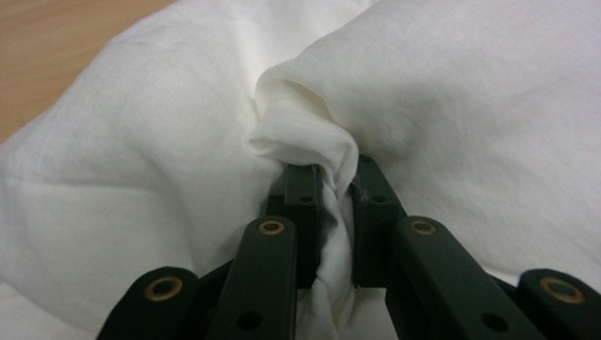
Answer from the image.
From where this photo was taken, how far away is the point at 353,155?
The point at 353,155 sits about 10.1 cm away.
What's nearer the camera in this picture, the white garment @ 312,142 or the point at 44,67?
Looks like the white garment @ 312,142.
Distance of the point at 369,210 from camera < 3.6 cm? Answer yes or no.
No.
please estimate depth for the point at 400,146
I'd estimate 11.4 cm.
Please tell me the depth of the point at 131,237 as seen from the camera.
Roughly 9.9 cm.
Distance from camera to the point at 285,169: does it exceed 20 cm? Answer yes or no.
No.
